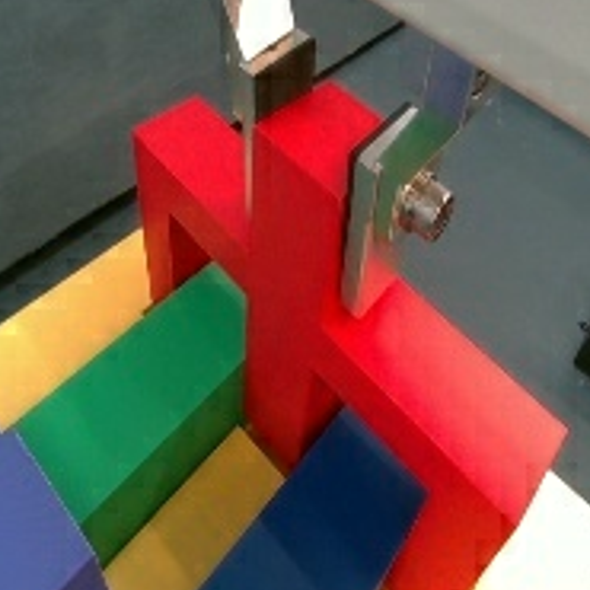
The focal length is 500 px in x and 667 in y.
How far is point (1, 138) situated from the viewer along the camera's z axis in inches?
11.52

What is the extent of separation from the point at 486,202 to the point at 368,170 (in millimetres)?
327

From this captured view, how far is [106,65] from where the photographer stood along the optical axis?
0.335m

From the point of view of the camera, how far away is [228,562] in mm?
139

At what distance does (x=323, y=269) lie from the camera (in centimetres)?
12.6

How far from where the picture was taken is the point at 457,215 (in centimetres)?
38.5

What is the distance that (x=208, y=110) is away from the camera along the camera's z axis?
183 mm

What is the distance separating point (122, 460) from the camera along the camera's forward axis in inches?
6.07

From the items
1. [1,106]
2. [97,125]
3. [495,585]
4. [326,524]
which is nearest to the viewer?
[326,524]

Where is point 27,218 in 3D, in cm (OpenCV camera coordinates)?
(-16.1, -3.4, 29.9)

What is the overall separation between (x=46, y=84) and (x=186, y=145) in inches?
7.53

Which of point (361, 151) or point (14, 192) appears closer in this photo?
point (361, 151)

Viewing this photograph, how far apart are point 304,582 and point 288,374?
4.7 cm

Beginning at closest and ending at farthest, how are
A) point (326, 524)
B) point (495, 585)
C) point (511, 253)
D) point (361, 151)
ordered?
point (361, 151) < point (326, 524) < point (495, 585) < point (511, 253)

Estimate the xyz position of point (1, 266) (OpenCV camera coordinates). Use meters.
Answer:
(-0.172, -0.013, 0.289)

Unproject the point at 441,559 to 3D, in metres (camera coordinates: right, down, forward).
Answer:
(0.041, 0.055, 0.135)

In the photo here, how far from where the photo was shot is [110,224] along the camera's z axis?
0.332m

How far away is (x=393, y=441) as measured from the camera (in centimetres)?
12.9

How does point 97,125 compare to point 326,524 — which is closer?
point 326,524

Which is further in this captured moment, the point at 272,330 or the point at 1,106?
the point at 1,106

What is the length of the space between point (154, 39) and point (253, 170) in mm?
265

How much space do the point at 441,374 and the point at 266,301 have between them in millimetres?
53

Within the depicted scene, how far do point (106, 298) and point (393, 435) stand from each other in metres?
0.151
